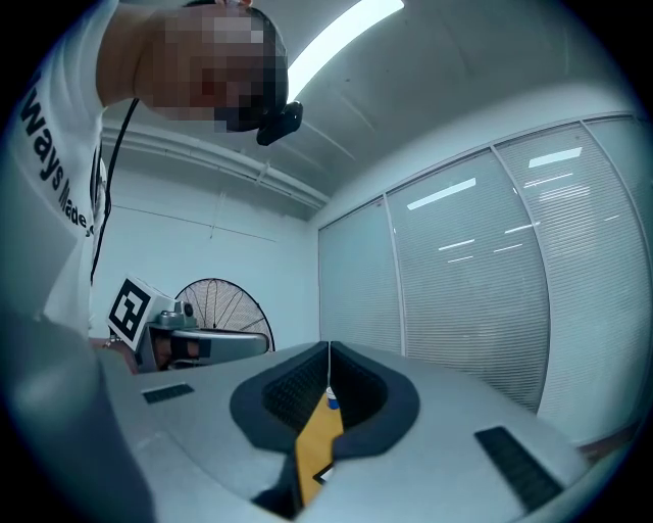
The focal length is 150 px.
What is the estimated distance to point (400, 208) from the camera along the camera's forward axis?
1.36 m

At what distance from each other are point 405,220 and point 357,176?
3.161 feet

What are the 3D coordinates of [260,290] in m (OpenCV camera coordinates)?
(-0.793, 0.328, 1.724)

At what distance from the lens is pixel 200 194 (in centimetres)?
149.9

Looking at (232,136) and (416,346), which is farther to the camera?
(232,136)

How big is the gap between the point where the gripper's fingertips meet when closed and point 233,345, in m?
0.10

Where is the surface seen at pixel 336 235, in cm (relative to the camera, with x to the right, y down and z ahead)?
(10.8, -35.5, 197.4)

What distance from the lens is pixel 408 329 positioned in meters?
1.14

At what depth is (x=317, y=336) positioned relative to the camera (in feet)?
6.26

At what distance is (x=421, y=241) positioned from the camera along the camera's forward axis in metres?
1.18

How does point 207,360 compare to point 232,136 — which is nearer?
point 207,360

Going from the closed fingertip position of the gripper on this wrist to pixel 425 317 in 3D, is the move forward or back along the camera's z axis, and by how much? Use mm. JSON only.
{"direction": "forward", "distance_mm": 954}

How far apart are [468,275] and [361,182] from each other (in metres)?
1.53

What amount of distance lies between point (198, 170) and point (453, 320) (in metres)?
3.17

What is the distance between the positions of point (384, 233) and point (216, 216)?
1.92m

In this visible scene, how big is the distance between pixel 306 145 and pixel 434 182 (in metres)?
1.99

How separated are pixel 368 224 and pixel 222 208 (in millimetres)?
1771

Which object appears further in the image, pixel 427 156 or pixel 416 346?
pixel 427 156

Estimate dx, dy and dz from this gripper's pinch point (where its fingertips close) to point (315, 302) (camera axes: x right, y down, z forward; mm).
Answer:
(-157, 490, 1945)

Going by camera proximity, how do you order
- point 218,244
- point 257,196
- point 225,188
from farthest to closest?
point 257,196
point 225,188
point 218,244

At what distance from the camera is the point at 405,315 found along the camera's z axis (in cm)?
118.5

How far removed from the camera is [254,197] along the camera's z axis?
1961 mm

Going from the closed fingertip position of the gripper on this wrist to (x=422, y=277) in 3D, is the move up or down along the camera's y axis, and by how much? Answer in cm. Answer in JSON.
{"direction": "down", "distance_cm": 6.4}

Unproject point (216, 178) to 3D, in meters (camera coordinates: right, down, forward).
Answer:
(-1.495, -1.140, 1.663)

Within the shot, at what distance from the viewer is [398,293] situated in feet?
4.11

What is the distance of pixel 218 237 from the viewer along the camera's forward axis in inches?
61.56

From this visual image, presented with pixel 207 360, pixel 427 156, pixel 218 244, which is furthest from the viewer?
pixel 218 244
